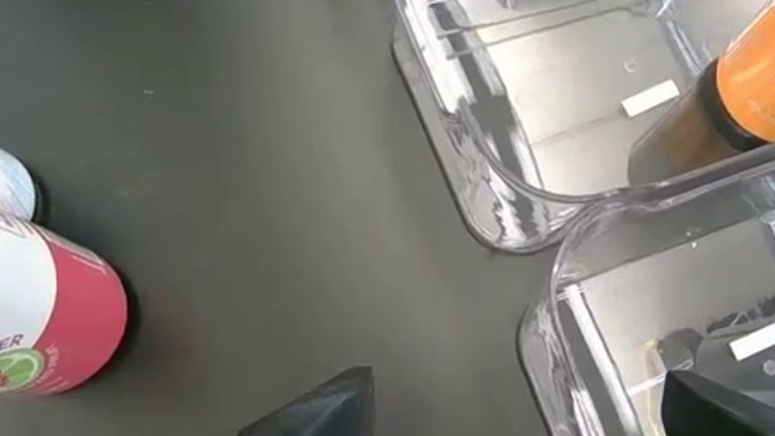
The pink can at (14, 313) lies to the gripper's left.
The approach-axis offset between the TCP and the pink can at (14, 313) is 0.065m.
